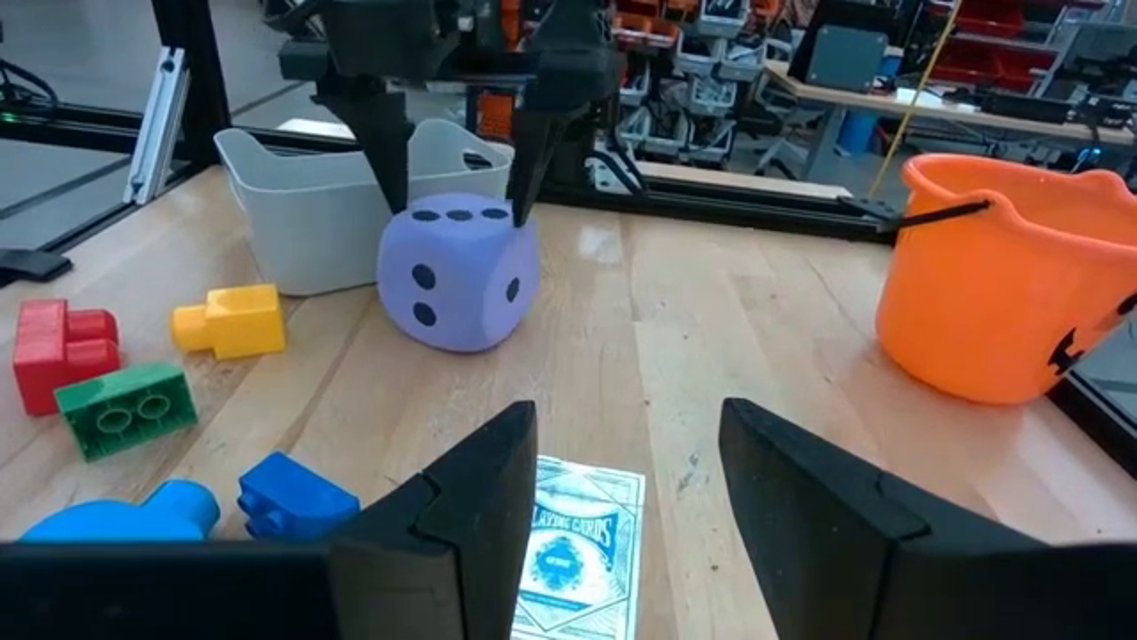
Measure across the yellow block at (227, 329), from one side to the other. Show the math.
Actual span ≈ 4.3 cm
Edges: (222, 288), (231, 358)
Apparent span = sqrt((231 - 222)^2 + (358 - 288)^2) = 71 px
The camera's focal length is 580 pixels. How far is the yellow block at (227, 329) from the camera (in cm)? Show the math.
Depth = focal length * actual span / apparent span = 580 * 4.3 / 71 = 35.1 cm
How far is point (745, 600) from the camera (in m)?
0.25
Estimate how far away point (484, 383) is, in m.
0.35
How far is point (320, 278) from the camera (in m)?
0.40
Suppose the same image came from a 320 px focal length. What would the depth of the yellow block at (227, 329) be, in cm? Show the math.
Depth = focal length * actual span / apparent span = 320 * 4.3 / 71 = 19.4 cm
